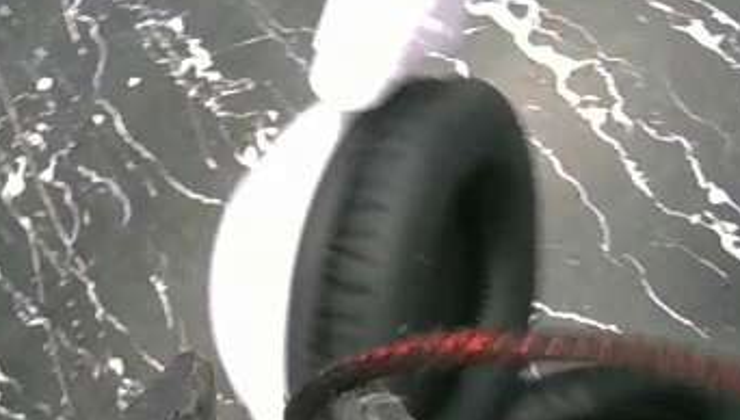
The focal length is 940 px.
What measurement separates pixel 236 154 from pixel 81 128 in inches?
3.33

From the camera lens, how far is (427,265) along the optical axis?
187 mm

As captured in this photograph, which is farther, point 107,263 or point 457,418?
point 107,263

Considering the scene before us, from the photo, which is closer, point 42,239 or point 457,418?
point 457,418

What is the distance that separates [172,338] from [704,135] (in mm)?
278

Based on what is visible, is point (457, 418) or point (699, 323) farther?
point (699, 323)

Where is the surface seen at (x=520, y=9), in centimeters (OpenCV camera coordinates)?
(7.4, -9.9, 48.2)

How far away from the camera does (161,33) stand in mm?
488

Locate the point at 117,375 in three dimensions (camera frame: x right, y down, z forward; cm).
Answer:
(-12.8, 8.4, 46.0)

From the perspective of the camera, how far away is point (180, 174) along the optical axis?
0.476m

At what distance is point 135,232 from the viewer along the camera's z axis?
472mm

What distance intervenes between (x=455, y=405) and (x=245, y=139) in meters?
0.292

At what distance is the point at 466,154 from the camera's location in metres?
0.197

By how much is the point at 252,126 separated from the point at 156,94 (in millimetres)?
54

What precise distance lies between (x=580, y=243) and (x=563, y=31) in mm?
106

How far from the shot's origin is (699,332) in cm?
45.3

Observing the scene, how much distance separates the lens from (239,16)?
19.20 inches

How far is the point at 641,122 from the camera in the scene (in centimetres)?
47.1

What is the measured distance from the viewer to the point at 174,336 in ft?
1.516

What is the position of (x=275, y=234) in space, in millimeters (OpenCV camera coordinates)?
(-20, 5, 190)

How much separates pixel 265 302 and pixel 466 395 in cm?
5.2
